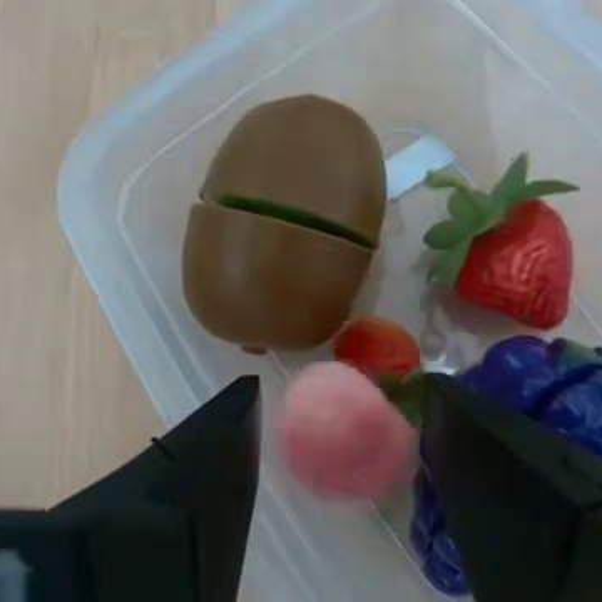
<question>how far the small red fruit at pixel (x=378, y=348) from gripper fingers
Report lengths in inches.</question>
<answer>1</answer>
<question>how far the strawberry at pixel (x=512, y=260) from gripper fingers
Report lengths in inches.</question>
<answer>2</answer>
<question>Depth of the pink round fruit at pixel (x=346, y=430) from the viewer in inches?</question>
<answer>4</answer>
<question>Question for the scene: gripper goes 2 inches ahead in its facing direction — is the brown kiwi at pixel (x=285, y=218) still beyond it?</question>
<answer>no</answer>
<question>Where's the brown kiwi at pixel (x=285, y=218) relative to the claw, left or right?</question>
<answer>left</answer>
